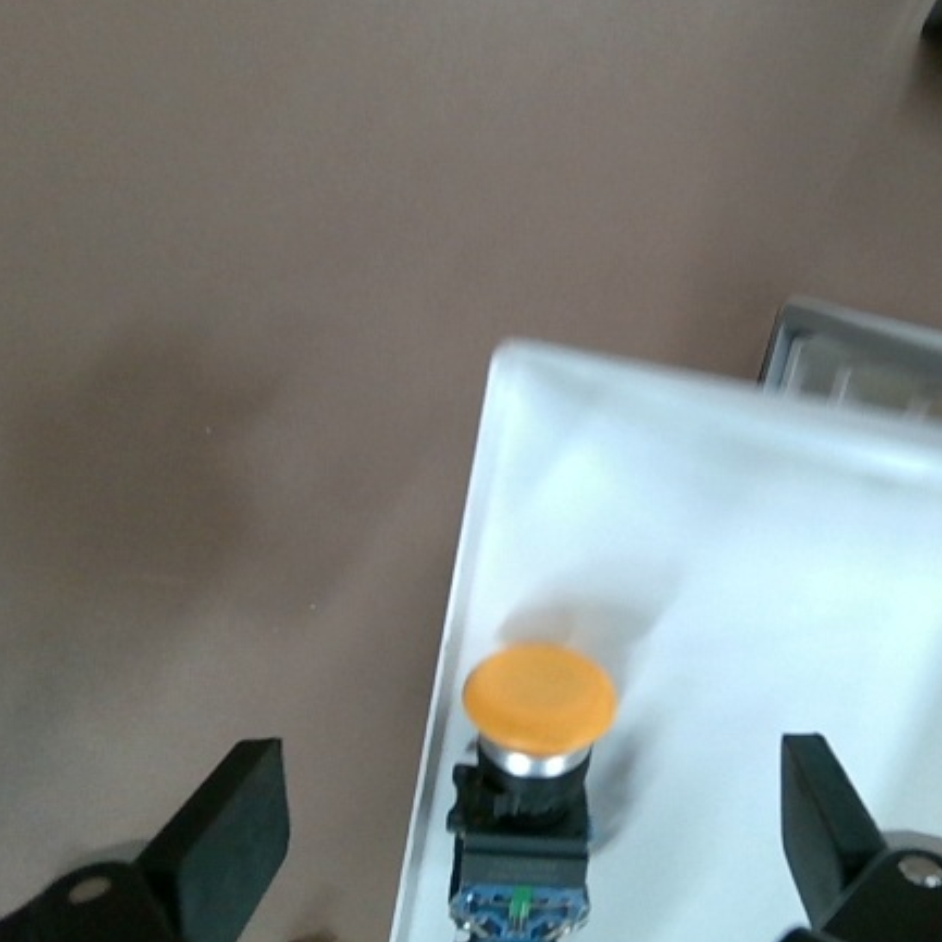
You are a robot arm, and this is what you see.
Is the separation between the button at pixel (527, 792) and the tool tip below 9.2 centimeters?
Yes
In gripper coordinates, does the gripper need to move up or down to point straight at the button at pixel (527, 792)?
Down
